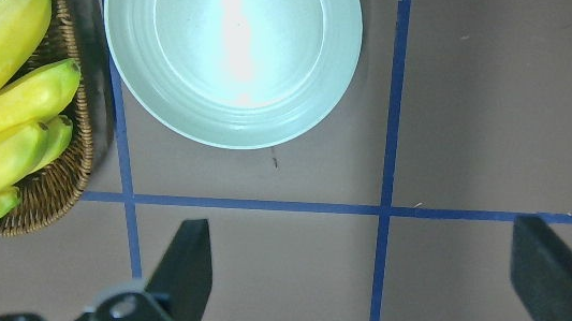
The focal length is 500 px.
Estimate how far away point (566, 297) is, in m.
0.111
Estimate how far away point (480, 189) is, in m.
0.450
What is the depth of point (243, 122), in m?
0.417
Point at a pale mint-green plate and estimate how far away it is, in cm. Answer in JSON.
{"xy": [233, 9], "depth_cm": 39.5}
